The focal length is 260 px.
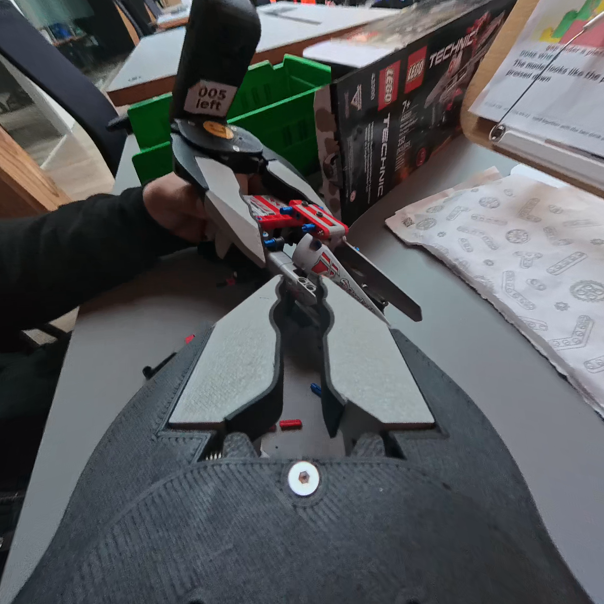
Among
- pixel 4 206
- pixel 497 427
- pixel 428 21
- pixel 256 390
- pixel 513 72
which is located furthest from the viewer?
pixel 4 206

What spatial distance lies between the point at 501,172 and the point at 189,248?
407 millimetres

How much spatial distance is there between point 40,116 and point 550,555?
6.092 m

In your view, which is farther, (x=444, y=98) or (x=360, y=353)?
(x=444, y=98)

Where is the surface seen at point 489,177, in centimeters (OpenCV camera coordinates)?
(21.7, -14.4, 29.7)

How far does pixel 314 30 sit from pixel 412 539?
994 mm

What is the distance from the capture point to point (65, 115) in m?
3.583

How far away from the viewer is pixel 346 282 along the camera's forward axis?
0.528 ft

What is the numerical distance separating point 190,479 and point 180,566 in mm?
12

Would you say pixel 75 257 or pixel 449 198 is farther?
pixel 449 198

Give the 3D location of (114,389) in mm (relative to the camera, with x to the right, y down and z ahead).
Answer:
(-166, 78, 228)

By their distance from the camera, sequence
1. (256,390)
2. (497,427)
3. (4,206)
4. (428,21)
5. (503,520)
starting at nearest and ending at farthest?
(503,520) → (256,390) → (497,427) → (428,21) → (4,206)

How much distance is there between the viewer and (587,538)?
0.433 feet

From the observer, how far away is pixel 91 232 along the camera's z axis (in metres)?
0.261

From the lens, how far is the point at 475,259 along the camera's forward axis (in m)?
0.232

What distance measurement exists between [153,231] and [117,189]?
295 mm

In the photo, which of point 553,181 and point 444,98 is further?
point 444,98

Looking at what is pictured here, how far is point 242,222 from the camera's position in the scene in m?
0.168

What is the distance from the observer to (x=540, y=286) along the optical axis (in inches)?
8.05

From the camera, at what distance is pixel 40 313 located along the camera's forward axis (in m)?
0.289

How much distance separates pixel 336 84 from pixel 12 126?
5.823 m

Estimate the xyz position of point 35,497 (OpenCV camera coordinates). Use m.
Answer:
(-0.193, 0.142, 0.186)

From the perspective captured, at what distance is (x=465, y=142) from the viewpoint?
37.7cm
